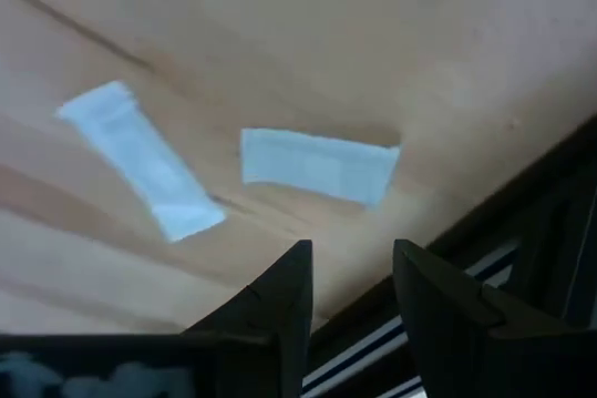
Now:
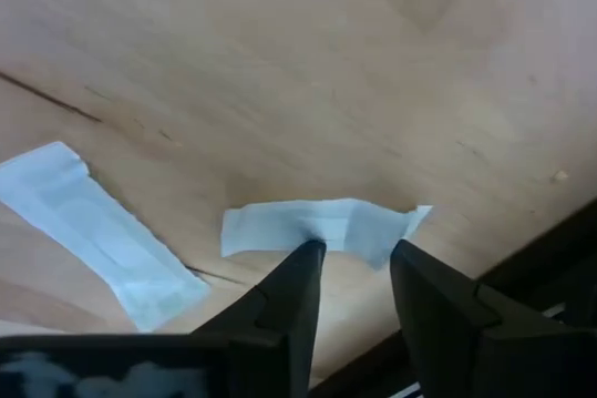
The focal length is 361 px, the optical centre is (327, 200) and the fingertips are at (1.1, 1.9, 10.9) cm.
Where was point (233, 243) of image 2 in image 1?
[250, 170]
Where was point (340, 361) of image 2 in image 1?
[341, 302]
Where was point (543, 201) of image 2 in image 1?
[503, 145]
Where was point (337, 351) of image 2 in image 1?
[337, 293]
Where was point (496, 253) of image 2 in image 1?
[469, 198]
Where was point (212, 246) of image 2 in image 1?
[234, 173]
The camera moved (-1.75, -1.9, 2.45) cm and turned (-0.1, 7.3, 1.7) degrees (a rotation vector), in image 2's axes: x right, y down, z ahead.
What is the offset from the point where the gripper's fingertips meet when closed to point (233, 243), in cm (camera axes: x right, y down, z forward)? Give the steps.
Same point in image 1: (250, 170)
Lens distortion: small
Corrected for the turn = (250, 170) rotated by (0.1, -7.3, -1.7) degrees = (199, 171)
Parallax in y = 171 - 243 = -72 px
Pixels from centre = 171 - 200 = -29 px
Depth = (focal length · move down - pixels from centre · move ahead) / parallax = (361 · (-1.9) - (-29) · 2.45) / (-72) = (-685.9 - (-71.05)) / (-72) = -614.85 / (-72) = 8.5 cm
Right of the camera = (x - centre x) · depth / focal length = (233 - 327) · 8.5 / 361 = -2.2 cm
Down from the camera = (y - centre y) · depth / focal length = (243 - 200) · 8.5 / 361 = 1.0 cm
Offset = (right, down, depth) - fingertips = (-2.2, 1.0, 8.5) - (1.1, 1.9, 10.9) = (-3.3, -0.9, -2.4) cm
Between the fingers? maybe
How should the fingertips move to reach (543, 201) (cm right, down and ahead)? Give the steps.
Same point in image 1: (503, 145)
Lens distortion: small
Corrected for the turn = (503, 145) rotated by (0.1, -7.3, -1.7) degrees = (448, 143)
Parallax in x = 448 - 543 = -95 px
Pixels from centre = 448 - 327 = 121 px
Depth = (focal length · move right - pixels from centre · move ahead) / parallax = (361 · (-1.75) - 121 · 2.45) / (-95) = (-631.75 - 296.45) / (-95) = -928.2 / (-95) = 9.8 cm
Right of the camera = (x - centre x) · depth / focal length = (543 - 327) · 9.8 / 361 = 5.9 cm
Down from the camera = (y - centre y) · depth / focal length = (201 - 200) · 9.8 / 361 = 0.0 cm
Offset = (right, down, depth) - fingertips = (5.9, 0.0, 9.8) - (1.1, 1.9, 10.9) = (4.8, -1.9, -1.1) cm
Between the fingers? no
